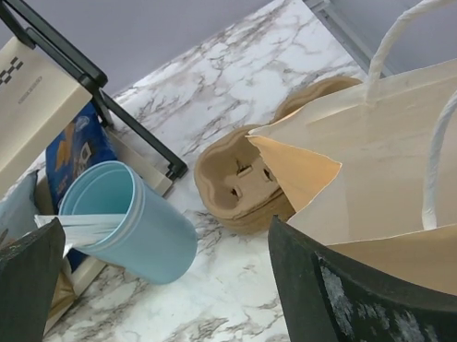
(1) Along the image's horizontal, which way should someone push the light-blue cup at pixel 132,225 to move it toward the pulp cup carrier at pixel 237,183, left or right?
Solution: right
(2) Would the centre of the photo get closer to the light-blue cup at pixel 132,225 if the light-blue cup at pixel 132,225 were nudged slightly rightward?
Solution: yes
